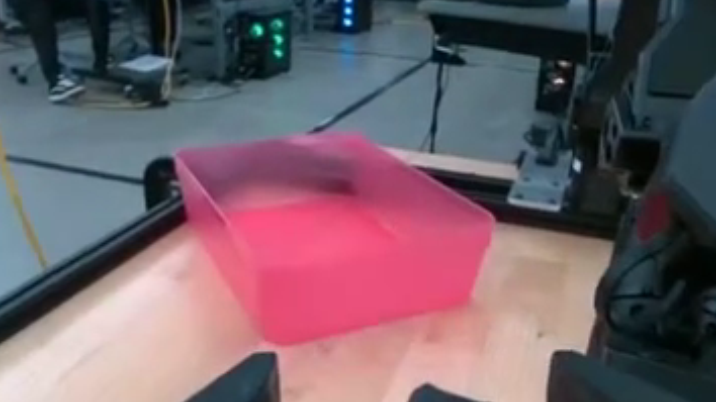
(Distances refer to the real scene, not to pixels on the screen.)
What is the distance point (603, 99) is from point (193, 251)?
14.86 inches

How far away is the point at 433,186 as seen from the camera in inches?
21.19

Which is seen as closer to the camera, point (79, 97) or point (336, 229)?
point (336, 229)

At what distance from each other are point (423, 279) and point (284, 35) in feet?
15.55

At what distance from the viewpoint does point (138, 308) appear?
1.560 feet

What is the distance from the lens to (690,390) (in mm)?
193

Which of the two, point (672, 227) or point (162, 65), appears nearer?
point (672, 227)

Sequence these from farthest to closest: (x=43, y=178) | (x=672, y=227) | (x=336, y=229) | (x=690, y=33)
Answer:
(x=43, y=178), (x=336, y=229), (x=690, y=33), (x=672, y=227)

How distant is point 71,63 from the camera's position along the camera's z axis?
14.608ft

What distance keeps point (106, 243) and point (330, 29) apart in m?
5.84

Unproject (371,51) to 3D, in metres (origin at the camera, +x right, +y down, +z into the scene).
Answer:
(0.106, -1.219, 5.537)

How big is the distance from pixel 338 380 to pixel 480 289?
16.3 centimetres

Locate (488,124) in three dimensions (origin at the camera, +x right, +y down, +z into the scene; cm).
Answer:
(70.3, -40.7, 360.6)

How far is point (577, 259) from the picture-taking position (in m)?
0.57

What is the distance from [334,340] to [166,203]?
26.0cm

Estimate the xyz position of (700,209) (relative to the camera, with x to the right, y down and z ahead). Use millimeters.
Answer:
(103, 3, 197)

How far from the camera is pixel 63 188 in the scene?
113.61 inches

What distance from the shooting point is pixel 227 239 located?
46.7 cm

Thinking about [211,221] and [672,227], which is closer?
[672,227]

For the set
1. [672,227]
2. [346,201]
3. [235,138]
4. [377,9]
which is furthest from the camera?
[377,9]

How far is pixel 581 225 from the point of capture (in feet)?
2.01

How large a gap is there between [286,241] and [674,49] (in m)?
0.36

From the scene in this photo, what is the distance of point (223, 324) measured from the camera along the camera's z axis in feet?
1.50
